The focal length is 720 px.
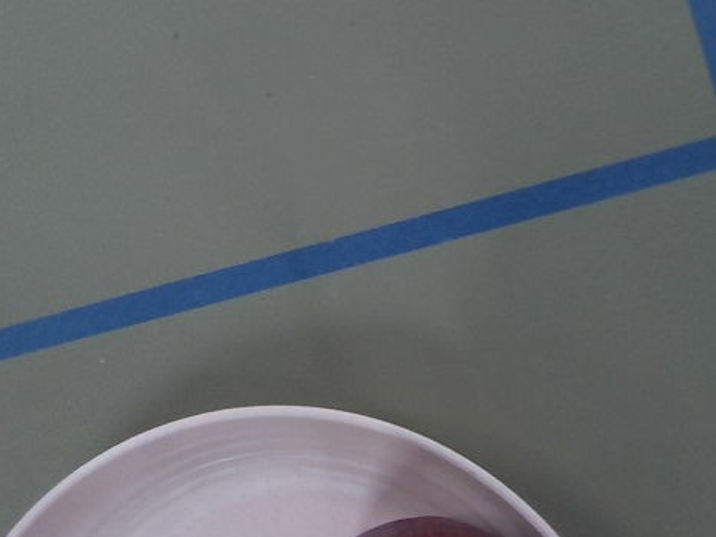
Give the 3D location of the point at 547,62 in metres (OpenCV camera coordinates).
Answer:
(0.058, -0.064, 0.220)

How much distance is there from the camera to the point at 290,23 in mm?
230

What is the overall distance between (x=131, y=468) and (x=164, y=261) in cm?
6.4

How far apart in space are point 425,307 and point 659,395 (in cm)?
7.5

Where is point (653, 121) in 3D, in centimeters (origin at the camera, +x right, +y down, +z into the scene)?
(9.0, -4.5, 21.5)

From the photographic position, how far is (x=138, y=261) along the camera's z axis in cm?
23.2

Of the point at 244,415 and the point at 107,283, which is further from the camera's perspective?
the point at 107,283

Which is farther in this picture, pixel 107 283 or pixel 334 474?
pixel 107 283

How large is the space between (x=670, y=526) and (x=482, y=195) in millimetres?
114

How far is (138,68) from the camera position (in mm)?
235

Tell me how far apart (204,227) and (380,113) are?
0.066 meters

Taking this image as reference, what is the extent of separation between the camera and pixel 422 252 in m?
0.221

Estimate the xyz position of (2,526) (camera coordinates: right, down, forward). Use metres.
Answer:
(-0.113, 0.083, 0.232)

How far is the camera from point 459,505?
0.202 meters

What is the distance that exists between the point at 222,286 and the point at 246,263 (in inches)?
0.41

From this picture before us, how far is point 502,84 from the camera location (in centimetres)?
22.1

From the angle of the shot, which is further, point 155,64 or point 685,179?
point 155,64

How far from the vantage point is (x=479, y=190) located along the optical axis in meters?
0.220

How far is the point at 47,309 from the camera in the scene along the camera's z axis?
234 mm

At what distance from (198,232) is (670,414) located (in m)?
0.155

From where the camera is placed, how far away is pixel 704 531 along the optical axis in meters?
0.206
